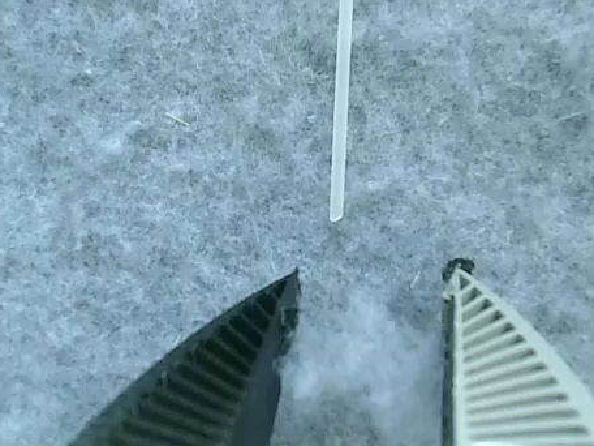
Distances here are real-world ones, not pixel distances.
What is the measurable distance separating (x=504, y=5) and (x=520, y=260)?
0.055m

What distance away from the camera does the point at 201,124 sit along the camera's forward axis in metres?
0.135

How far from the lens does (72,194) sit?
5.51 inches

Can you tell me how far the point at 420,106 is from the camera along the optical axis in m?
0.127

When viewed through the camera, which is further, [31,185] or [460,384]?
[31,185]

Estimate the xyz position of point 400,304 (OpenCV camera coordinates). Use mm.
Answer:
(23, 18, 128)

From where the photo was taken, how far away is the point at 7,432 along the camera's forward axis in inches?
5.61

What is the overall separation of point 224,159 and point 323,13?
0.040 meters

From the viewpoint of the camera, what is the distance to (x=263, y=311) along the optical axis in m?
0.116

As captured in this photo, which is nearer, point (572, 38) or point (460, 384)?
point (460, 384)

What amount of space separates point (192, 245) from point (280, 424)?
0.044m

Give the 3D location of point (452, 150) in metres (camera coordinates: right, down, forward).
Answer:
(0.034, -0.016, 0.126)

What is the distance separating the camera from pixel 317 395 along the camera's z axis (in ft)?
0.429

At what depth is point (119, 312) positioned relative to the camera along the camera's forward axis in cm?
13.8

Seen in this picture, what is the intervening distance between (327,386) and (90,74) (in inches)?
3.55

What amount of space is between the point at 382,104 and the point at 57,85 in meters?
0.076

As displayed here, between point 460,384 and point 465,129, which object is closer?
point 460,384

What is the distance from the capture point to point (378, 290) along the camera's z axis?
0.422 feet

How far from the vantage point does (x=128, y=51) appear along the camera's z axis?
0.452ft

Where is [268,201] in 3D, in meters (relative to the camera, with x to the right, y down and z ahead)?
(-0.006, -0.005, 0.132)

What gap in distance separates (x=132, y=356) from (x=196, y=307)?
0.019 m
